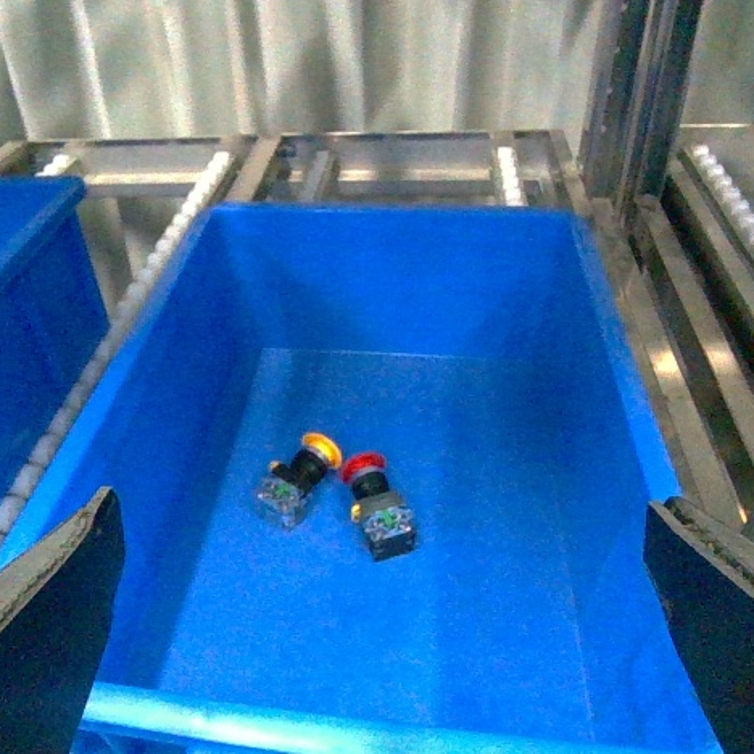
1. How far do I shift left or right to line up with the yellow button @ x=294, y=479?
36 mm left
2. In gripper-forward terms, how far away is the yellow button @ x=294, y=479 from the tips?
333 mm
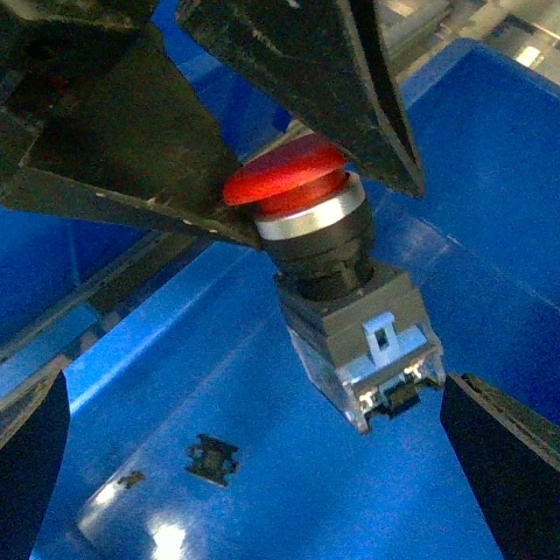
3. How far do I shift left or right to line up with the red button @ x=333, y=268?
21 mm right
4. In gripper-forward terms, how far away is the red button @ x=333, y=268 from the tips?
27 mm
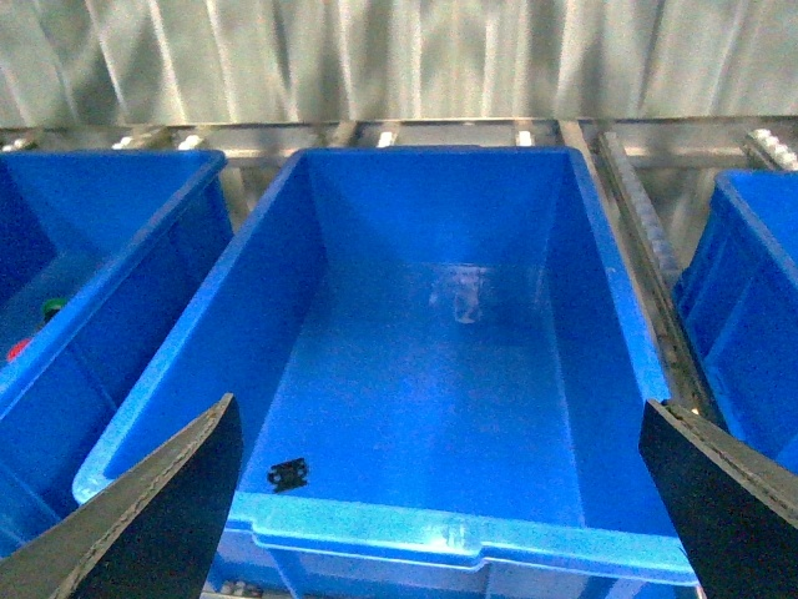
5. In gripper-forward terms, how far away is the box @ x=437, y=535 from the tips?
79 mm
